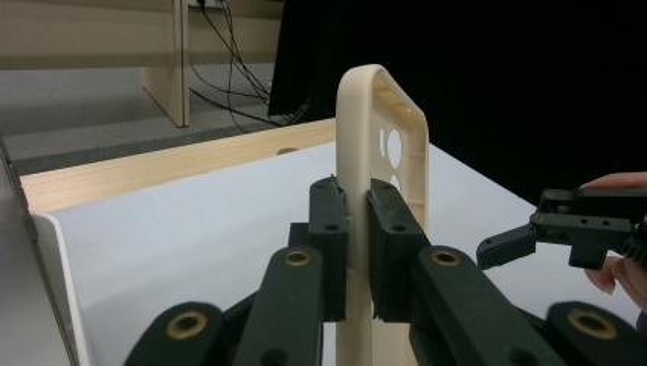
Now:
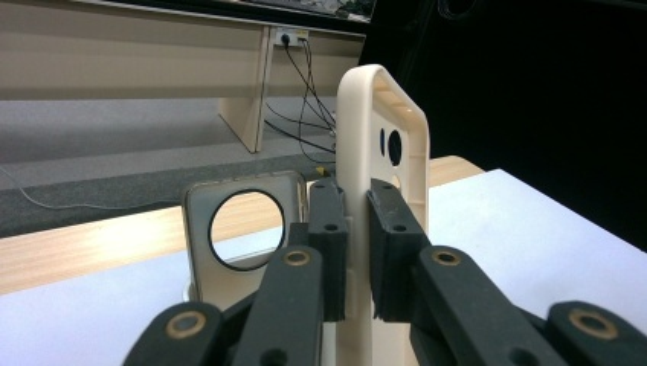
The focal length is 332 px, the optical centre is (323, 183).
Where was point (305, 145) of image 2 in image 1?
[239, 116]
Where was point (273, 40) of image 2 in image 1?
[187, 0]
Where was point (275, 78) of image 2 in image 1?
[195, 44]
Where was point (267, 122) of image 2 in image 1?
[197, 94]
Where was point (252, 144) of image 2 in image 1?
[179, 117]
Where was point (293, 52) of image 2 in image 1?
[212, 14]
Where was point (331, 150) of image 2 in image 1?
[268, 120]
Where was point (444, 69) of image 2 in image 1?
[367, 28]
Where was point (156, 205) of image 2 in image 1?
hidden
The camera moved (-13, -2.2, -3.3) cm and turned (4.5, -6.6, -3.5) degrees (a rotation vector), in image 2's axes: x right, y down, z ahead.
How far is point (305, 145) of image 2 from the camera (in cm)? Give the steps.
In image 1: (239, 116)
Lens distortion: small
Without the rotation = (239, 116) rotated by (-4.5, 6.6, 3.5) degrees = (283, 140)
Disparity in x = 283 - 305 = -22 px
Pixels from centre = 283 - 323 = -40 px
Depth = (focal length * move right - pixels from centre * move ahead) / disparity = (332 * (-13) - (-40) * (-3.3)) / (-22) = (-4316 - 132) / (-22) = -4448 / (-22) = 202.2 cm
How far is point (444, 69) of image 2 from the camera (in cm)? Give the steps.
In image 1: (367, 28)
Lens distortion: small
Without the rotation = (367, 28) rotated by (-4.5, 6.6, 3.5) degrees = (413, 60)
Disparity in x = 413 - 444 = -31 px
Pixels from centre = 413 - 323 = 90 px
Depth = (focal length * move right - pixels from centre * move ahead) / disparity = (332 * (-13) - 90 * (-3.3)) / (-31) = (-4316 - (-297)) / (-31) = -4019 / (-31) = 129.6 cm
